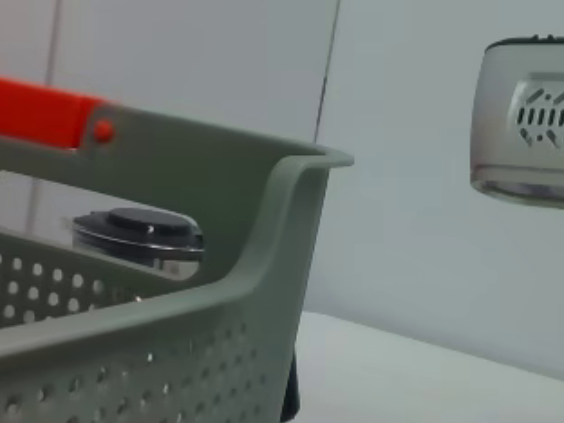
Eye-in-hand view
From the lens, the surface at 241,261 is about 12.8 in away.
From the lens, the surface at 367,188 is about 39.2 in away.
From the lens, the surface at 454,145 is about 37.7 in away.
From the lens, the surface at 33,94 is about 18.5 in away.
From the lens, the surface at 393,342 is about 36.7 in away.
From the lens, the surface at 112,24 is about 27.7 in away.
